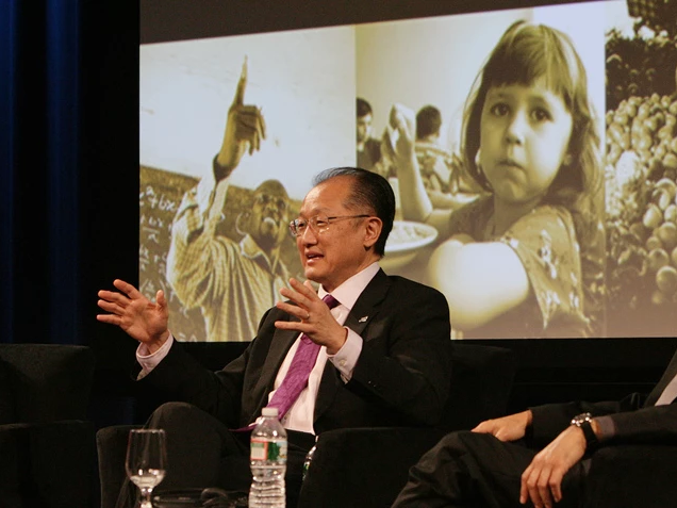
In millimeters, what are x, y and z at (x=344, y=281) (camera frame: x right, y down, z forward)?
(15, 71, 6075)

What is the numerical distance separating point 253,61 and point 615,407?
460cm

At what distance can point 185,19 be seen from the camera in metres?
9.74

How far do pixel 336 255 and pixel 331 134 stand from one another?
3132 millimetres

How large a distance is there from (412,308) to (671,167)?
2517 mm

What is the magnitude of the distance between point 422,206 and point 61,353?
2.38 metres

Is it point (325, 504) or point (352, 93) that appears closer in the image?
point (325, 504)

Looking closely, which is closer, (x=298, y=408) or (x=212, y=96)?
(x=298, y=408)

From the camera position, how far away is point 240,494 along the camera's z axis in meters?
4.89

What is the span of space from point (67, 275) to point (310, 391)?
4.27 m

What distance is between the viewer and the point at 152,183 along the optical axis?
9.70 metres

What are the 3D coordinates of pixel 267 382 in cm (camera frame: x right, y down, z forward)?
(-18, 33, 601)

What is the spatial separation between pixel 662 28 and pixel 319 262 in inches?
98.6

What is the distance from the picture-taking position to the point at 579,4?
8283 mm

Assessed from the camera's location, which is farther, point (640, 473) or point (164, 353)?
point (164, 353)

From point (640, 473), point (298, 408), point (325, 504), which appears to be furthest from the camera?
point (298, 408)

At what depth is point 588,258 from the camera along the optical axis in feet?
27.3

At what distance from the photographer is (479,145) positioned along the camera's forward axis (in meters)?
8.56

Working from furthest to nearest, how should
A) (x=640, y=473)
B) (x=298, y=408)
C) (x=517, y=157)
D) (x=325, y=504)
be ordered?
(x=517, y=157), (x=298, y=408), (x=325, y=504), (x=640, y=473)

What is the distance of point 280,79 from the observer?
9326 mm

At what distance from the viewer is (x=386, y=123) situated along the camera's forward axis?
886 centimetres

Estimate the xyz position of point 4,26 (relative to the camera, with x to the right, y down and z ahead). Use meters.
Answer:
(-1.45, -0.99, 10.23)

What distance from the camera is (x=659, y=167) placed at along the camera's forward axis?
809cm
